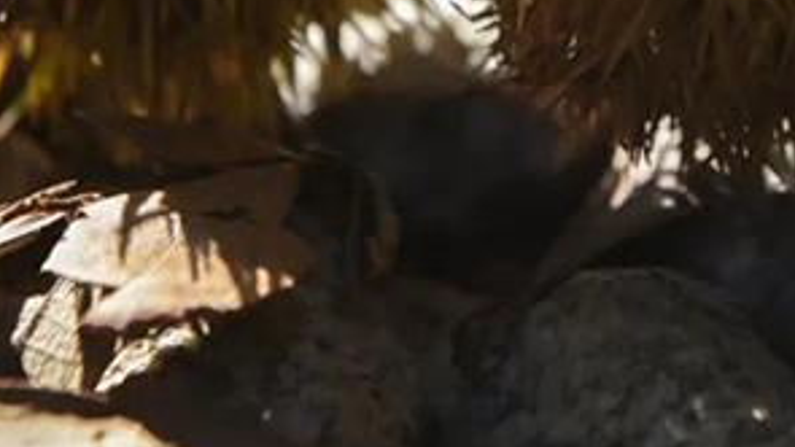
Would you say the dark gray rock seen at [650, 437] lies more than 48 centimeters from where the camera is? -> no
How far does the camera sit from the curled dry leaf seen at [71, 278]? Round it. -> around 23 centimeters
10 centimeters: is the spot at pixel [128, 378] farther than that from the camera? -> yes
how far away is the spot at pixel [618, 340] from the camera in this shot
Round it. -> around 23 centimeters
